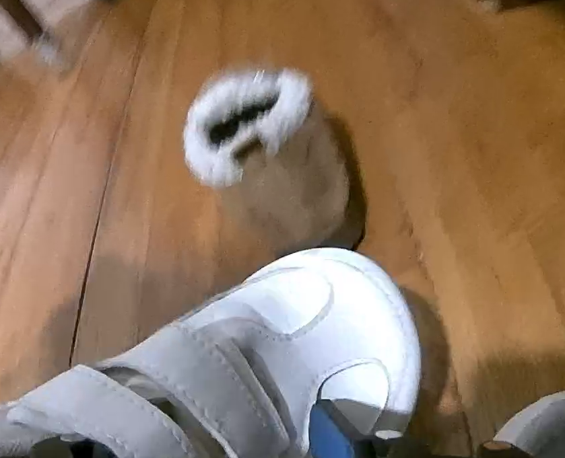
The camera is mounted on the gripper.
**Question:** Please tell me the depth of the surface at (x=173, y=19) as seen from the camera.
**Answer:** ~77 cm

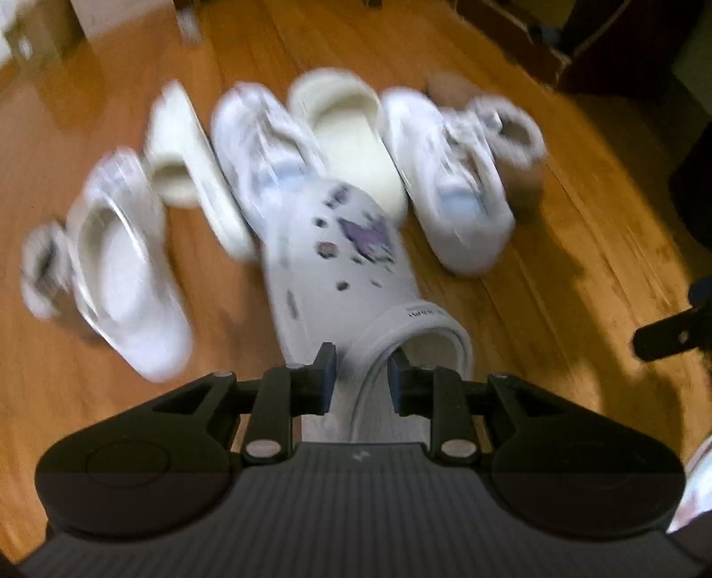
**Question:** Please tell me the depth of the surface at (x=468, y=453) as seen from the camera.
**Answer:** ~6 cm

